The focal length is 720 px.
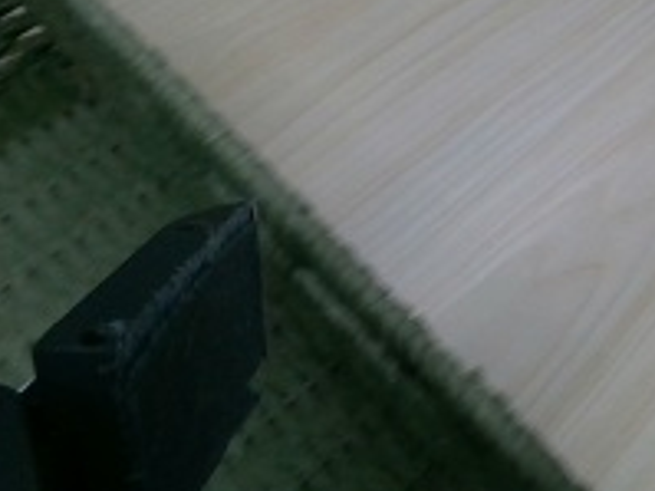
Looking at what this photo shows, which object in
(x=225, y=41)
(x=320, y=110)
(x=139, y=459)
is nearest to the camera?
(x=139, y=459)

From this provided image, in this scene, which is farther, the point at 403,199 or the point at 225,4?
the point at 225,4

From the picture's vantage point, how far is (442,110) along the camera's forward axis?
0.295 meters

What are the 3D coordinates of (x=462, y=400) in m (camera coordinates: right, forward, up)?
(0.023, 0.123, -0.027)

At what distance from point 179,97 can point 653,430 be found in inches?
7.09

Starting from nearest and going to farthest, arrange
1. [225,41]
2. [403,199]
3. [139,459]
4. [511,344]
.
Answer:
[139,459], [511,344], [403,199], [225,41]

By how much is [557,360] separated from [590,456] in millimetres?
33

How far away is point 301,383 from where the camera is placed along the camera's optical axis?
0.246m

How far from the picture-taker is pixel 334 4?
0.329 metres

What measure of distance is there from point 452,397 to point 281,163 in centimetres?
18.3

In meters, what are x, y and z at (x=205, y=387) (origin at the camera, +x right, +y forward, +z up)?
(-0.013, 0.086, -0.016)

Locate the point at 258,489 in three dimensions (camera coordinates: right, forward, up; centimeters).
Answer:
(-2.0, 23.4, -7.5)

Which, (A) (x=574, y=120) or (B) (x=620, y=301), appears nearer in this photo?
(B) (x=620, y=301)

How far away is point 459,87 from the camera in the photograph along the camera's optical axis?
0.299 metres

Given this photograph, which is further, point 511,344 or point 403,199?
point 403,199

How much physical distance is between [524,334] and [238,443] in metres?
0.101

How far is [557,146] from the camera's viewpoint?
0.915ft

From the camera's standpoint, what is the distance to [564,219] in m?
0.264

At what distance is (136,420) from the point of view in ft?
0.238

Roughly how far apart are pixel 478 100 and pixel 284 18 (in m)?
0.099

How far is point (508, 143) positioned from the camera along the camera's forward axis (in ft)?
0.927

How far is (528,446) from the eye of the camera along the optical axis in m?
0.117
